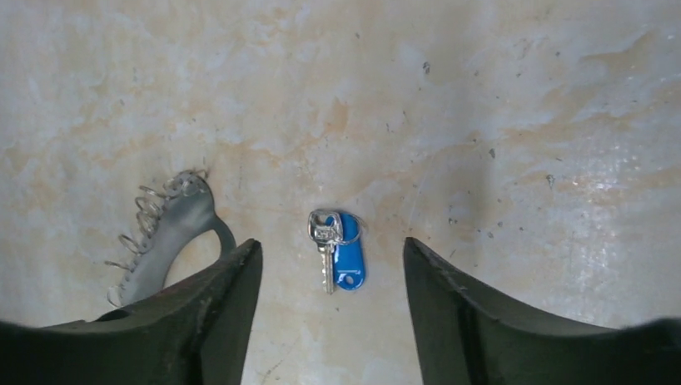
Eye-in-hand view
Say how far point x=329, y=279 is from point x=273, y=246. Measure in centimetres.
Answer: 5 cm.
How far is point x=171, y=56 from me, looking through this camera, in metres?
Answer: 0.26 m.
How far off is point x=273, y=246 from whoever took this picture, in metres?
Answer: 0.24 m.
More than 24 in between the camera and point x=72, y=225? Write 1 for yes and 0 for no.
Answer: 0
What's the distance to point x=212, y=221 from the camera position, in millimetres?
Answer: 263 mm.
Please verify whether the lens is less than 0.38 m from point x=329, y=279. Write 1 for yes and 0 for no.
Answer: 1
